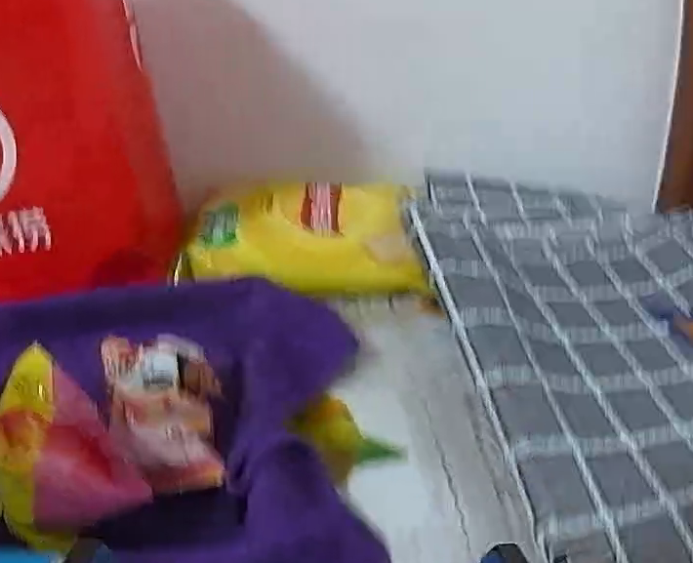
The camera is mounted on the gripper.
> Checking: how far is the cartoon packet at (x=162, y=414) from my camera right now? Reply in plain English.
Somewhere near 27.9cm.
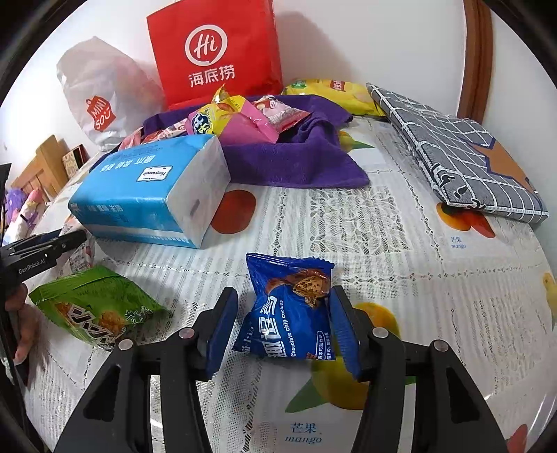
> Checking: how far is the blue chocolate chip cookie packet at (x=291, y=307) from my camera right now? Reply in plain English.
Somewhere near 10.5cm.
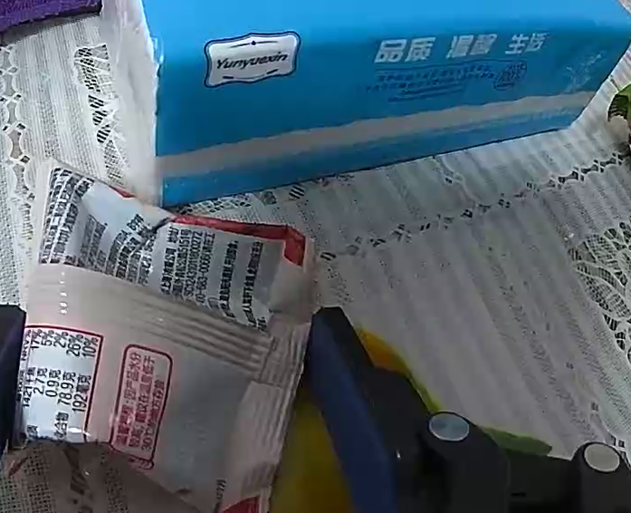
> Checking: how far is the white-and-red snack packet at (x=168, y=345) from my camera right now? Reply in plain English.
Somewhere near 9.8cm.
